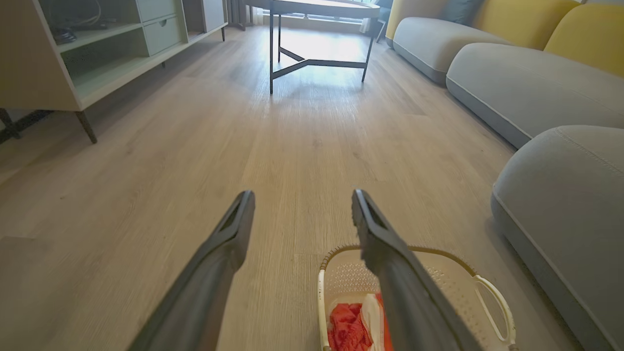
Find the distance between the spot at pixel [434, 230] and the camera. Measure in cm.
Roughly 72.9 cm from the viewpoint.

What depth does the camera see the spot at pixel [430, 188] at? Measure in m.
Around 0.880 m.

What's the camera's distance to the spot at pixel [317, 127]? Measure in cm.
115.8 cm from the camera.

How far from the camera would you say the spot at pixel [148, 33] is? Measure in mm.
Maybe 1147 mm.

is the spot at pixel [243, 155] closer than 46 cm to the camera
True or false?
False.

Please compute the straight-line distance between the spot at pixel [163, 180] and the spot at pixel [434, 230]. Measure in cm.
Around 87.1 cm.

